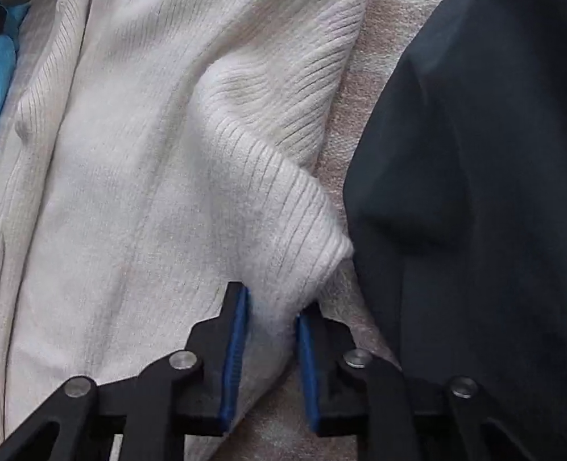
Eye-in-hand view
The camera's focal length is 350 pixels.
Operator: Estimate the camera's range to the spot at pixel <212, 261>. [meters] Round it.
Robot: Approximately 0.13 m.
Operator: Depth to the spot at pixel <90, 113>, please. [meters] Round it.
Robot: Somewhere near 0.18 m.
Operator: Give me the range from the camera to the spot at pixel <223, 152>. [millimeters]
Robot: The depth is 117 mm.
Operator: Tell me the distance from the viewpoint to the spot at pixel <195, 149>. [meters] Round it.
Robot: 0.13 m or so.
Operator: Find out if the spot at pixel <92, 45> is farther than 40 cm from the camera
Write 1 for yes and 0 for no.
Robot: 0
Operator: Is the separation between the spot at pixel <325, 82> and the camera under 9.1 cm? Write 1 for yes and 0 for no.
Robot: 0
